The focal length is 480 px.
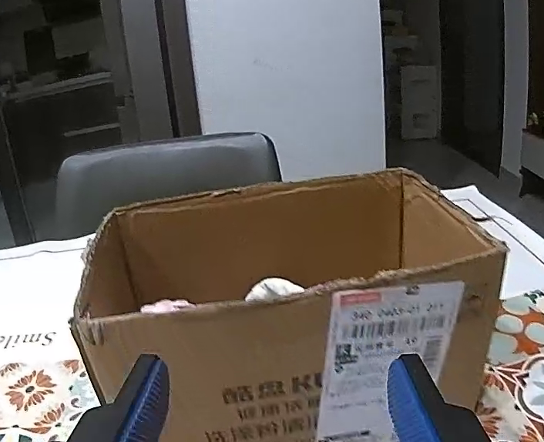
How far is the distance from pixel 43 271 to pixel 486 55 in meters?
2.91

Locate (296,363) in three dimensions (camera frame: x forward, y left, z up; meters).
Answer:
(0.237, -0.012, -0.073)

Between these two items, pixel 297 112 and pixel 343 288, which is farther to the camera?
pixel 297 112

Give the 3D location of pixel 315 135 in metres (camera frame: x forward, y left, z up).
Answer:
(1.496, -0.138, 0.275)

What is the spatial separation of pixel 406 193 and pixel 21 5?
3.78 metres

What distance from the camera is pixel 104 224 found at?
12.38 inches

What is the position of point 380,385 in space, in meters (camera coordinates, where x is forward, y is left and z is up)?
(0.256, -0.062, -0.094)

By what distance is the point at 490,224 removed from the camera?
1.961 ft

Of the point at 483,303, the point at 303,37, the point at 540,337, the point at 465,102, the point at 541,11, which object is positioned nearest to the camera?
the point at 483,303

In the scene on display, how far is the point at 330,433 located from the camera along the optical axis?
10.54 inches

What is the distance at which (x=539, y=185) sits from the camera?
7.492 feet

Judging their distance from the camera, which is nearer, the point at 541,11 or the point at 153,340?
the point at 153,340

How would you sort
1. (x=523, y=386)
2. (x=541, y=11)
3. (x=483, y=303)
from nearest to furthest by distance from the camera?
1. (x=483, y=303)
2. (x=523, y=386)
3. (x=541, y=11)

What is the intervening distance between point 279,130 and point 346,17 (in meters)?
0.42

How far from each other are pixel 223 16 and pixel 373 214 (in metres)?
1.15

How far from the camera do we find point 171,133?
1.54 m

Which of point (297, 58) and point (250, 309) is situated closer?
point (250, 309)

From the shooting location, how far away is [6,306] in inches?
20.35

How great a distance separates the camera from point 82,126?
325.0cm

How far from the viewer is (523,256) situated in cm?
50.9

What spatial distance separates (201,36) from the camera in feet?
4.40

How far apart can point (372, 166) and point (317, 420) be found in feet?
4.47

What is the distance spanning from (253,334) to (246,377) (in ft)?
0.10
